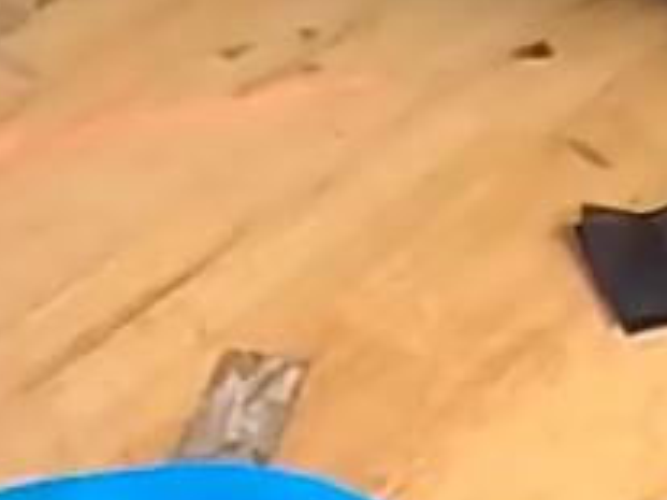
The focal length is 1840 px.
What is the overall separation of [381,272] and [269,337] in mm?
57

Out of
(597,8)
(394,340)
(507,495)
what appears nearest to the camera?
(507,495)

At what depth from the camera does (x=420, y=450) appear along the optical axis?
646mm

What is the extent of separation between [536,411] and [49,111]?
0.892 ft

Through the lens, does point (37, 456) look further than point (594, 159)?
No

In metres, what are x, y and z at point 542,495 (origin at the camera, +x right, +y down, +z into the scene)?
(0.072, 0.084, 0.625)

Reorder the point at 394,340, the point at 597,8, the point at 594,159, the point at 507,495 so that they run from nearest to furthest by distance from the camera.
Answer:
the point at 507,495 → the point at 394,340 → the point at 594,159 → the point at 597,8

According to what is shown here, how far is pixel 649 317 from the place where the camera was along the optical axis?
69.9 cm

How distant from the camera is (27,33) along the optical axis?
2.806ft

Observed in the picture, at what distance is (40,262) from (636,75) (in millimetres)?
280

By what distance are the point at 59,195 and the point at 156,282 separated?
0.070 m

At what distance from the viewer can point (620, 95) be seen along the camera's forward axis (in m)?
0.807

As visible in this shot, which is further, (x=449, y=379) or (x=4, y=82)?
(x=4, y=82)

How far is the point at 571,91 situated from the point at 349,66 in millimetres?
101

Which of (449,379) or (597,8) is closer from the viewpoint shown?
(449,379)

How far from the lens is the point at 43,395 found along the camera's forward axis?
672 mm

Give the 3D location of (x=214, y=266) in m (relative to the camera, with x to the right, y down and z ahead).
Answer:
(-0.047, 0.006, 0.722)

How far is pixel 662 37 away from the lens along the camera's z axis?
845mm

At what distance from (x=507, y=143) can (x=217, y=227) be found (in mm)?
133

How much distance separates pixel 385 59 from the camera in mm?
833

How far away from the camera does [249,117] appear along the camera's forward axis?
80.1 cm

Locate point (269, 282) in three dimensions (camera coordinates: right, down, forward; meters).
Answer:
(-0.025, 0.013, 0.714)

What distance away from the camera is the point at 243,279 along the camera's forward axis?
2.346 feet
